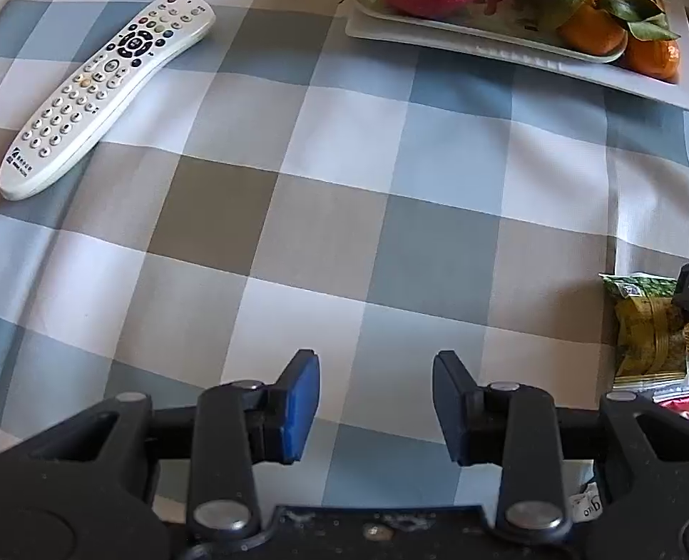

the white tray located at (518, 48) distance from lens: 0.302 meters
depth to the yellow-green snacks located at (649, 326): 0.245 meters
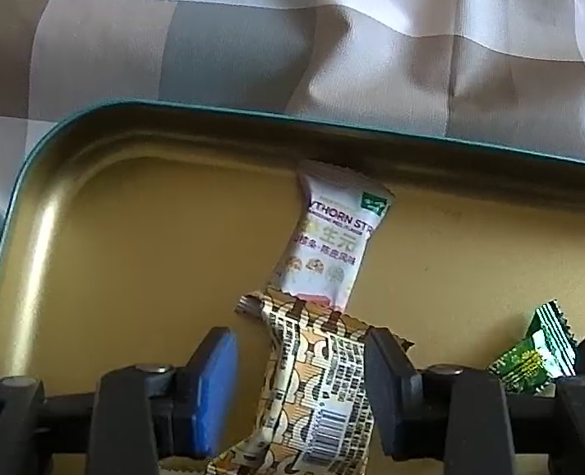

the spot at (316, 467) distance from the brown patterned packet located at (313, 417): 0.017 meters
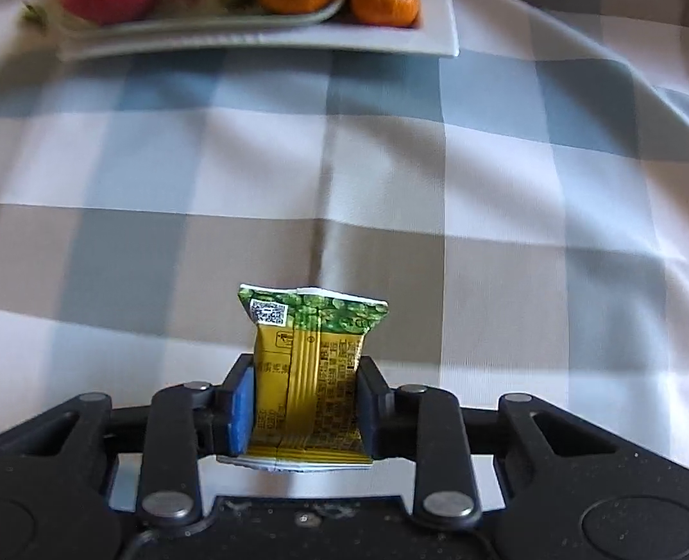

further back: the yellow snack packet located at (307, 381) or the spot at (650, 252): the spot at (650, 252)
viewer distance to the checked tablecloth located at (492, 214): 0.236 meters
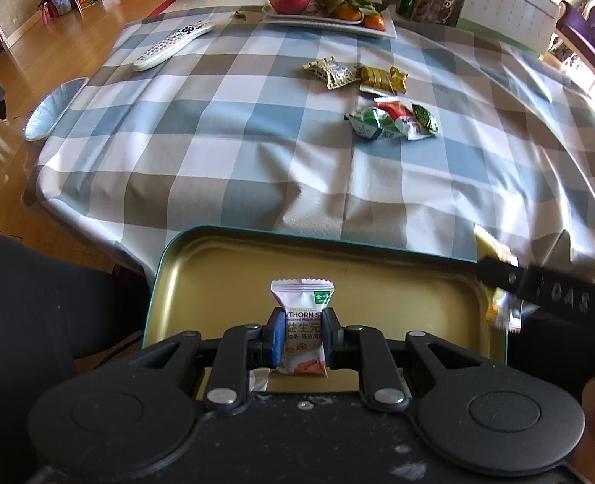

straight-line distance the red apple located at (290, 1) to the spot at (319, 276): 0.467 meters
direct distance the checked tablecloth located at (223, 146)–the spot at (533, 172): 0.457 meters
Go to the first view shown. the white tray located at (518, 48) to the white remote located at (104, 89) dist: 0.268 meters
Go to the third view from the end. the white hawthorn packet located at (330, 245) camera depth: 0.212 meters
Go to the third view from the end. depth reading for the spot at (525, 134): 0.233 meters
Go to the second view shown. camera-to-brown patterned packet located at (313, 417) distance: 0.194 meters
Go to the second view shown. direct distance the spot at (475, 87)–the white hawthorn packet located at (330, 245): 0.098 meters
